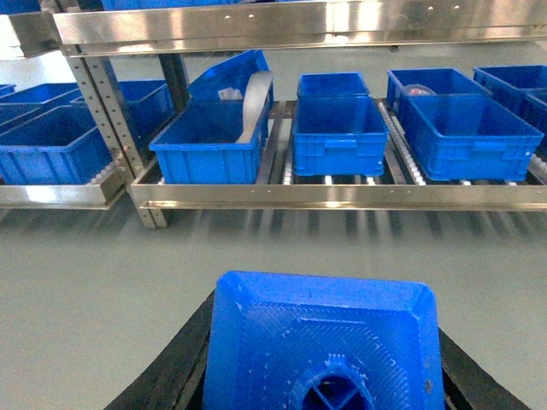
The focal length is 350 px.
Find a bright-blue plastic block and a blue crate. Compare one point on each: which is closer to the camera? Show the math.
Bright-blue plastic block: at (301, 342), depth ≈ 6.3 cm
Blue crate: at (483, 128), depth ≈ 144.4 cm
Depths: 6.3 < 144.4
Answer: bright-blue plastic block
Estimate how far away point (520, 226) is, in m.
1.475
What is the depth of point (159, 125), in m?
1.788
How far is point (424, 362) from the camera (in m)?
0.062
